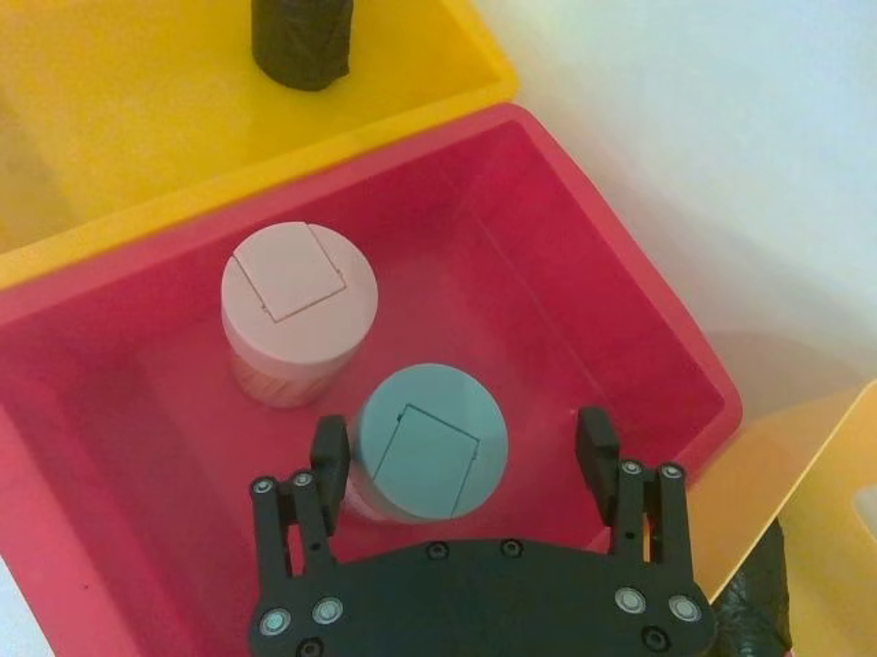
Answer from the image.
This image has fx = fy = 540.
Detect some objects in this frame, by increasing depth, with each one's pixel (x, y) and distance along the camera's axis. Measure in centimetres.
- teal lid container: [430, 444]; 16.4 cm
- pink lid container: [299, 299]; 17.2 cm
- red plastic bin: [130, 451]; 21.3 cm
- black wrapped object: [752, 612]; 23.0 cm
- yellow plastic bin: [122, 121]; 25.7 cm
- yellow plastic bin: [829, 524]; 25.9 cm
- black wrapped object: [300, 44]; 26.6 cm

